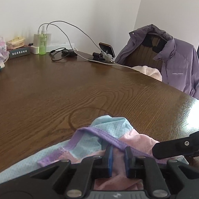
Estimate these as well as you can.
- please estimate depth for the purple jacket at pixel (176, 62)
Answer in centimeters. Digits only.
= 72.1
- please estimate depth for the wooden table at pixel (58, 92)
Answer in centimeters. Digits only.
= 29.7
- please estimate depth for pixel (20, 155)
Answer in centimeters. Digits only.
= 14.9
- please estimate depth for pixel (163, 103)
Answer in centimeters. Digits only.
= 32.3
